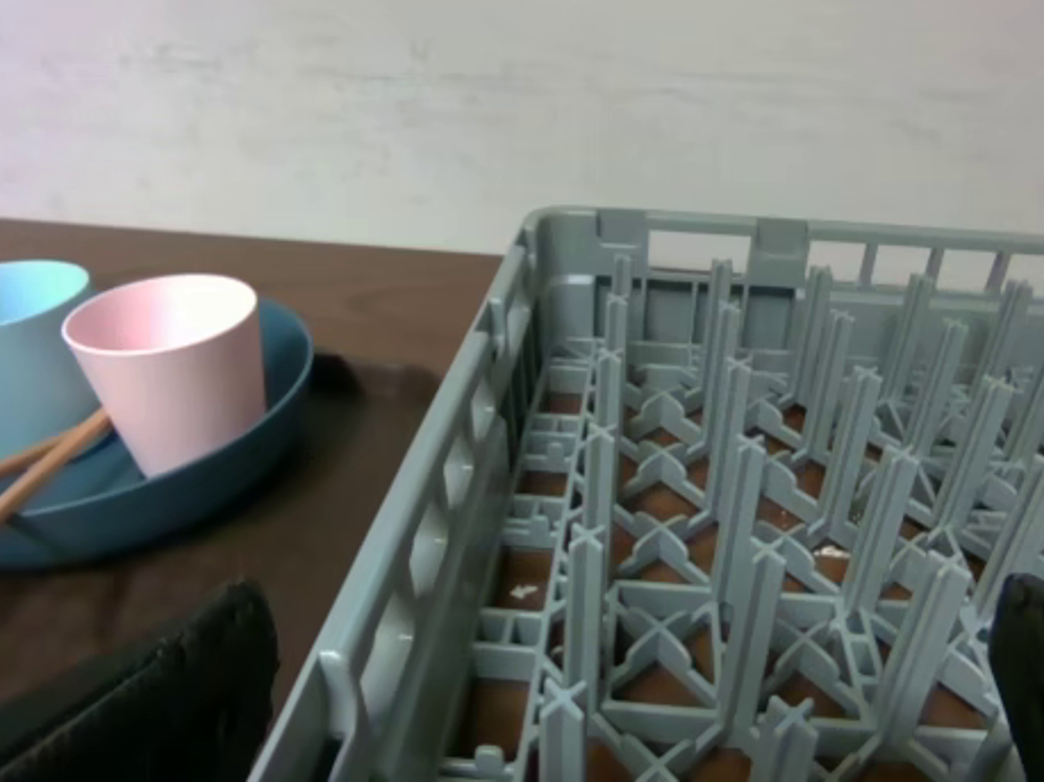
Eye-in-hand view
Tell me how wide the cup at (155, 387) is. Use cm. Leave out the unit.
7.2
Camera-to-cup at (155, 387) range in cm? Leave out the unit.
30.6
